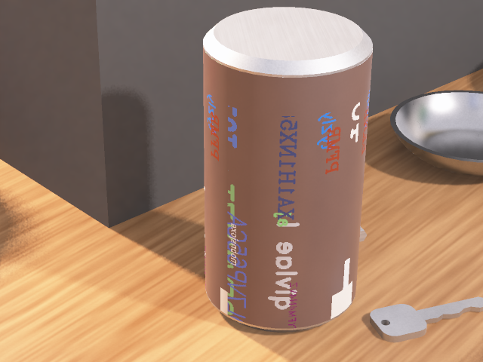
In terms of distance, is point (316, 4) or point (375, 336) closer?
point (375, 336)

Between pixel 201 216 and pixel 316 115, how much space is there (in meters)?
0.148

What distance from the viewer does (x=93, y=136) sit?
516 mm

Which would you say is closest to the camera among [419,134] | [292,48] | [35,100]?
[292,48]

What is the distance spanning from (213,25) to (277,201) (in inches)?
5.45

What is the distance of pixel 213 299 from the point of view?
1.534 ft

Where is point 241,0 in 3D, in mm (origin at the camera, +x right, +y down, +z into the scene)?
(0, -89, 540)

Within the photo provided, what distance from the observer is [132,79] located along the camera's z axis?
509 millimetres

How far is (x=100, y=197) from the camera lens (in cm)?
53.0

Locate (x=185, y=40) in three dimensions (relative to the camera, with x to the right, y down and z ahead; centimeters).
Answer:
(-2.7, -6.7, 52.3)

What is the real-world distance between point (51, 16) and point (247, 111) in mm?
142

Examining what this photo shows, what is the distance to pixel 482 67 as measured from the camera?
71.3 centimetres

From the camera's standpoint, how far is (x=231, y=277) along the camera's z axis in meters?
0.452

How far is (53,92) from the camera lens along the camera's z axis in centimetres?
53.0

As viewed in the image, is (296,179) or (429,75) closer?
(296,179)

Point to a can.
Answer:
[284,164]

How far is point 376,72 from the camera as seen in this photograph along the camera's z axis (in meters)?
0.636

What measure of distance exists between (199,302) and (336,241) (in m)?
0.073
